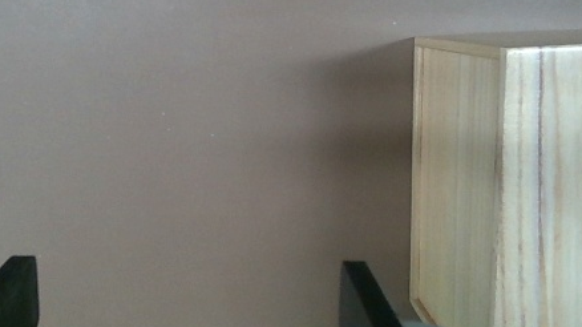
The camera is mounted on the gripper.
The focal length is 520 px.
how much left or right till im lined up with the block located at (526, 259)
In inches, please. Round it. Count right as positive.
11

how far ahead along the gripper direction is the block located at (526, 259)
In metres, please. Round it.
0.27

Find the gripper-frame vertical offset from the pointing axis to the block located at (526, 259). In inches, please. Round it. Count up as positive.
-4

